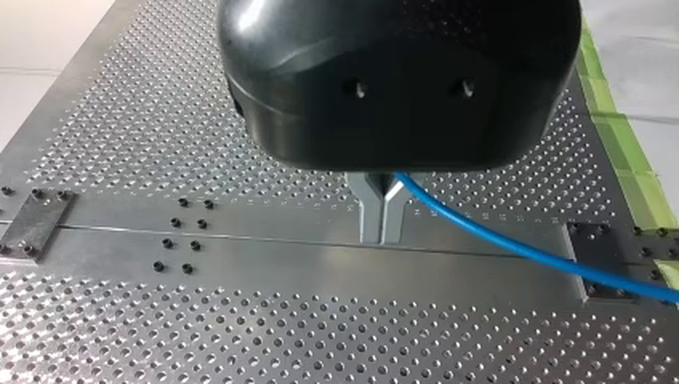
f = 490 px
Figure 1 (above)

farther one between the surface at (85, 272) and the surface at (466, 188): surface at (466, 188)
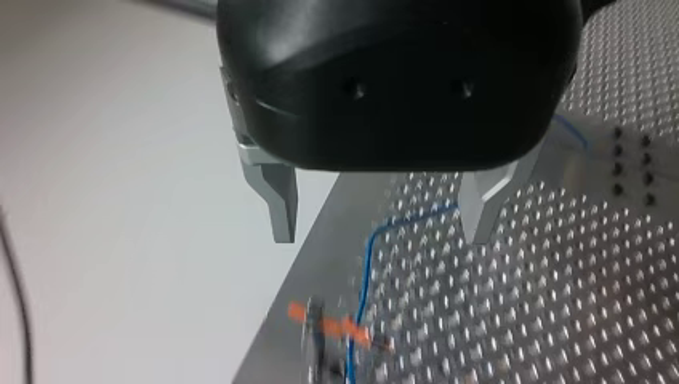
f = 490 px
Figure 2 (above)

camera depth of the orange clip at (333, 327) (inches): 14.1
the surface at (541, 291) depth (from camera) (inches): 15.5
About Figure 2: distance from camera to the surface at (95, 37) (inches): 22.7
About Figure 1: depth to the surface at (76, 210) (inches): 22.3
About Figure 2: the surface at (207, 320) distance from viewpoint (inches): 14.1
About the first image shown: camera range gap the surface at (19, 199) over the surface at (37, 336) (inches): 4.2
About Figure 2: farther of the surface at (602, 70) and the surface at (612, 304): surface at (602, 70)
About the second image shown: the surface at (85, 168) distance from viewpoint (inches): 17.5
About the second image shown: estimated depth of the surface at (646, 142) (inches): 20.6
